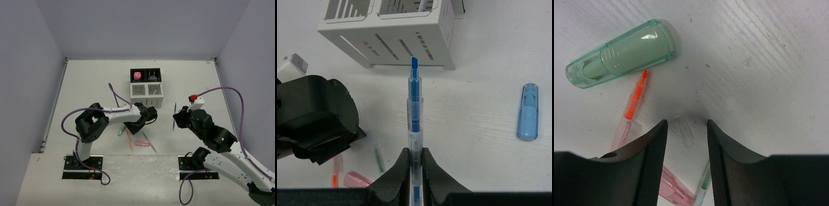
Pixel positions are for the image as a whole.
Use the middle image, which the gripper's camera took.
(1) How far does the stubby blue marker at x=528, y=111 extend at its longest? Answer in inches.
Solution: I'd guess 3.4 inches.
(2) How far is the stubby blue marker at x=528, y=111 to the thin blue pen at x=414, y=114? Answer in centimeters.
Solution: That's roughly 24.2 centimeters.
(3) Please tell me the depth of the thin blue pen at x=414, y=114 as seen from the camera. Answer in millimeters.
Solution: It's 125 millimeters away.
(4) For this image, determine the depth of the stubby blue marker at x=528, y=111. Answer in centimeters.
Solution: Approximately 30.6 centimeters.
